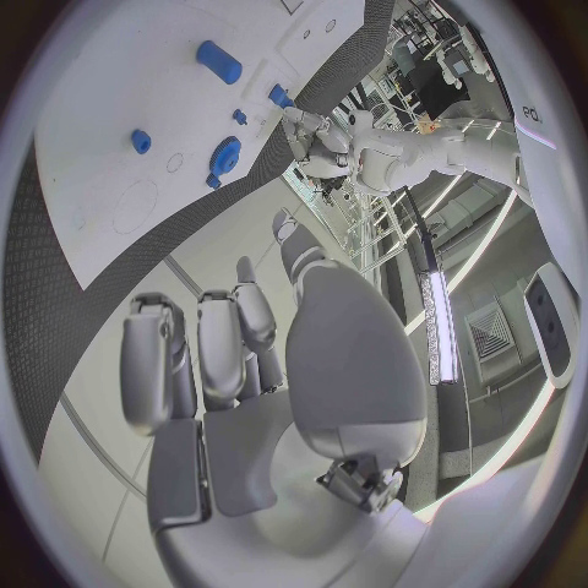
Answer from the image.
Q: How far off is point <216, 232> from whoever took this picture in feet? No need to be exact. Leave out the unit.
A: 4
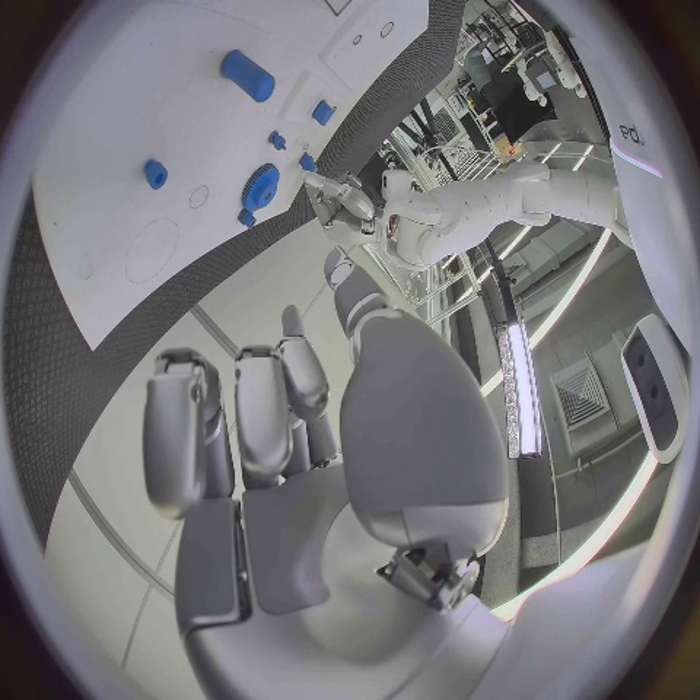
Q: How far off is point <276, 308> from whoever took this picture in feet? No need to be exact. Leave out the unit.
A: 4
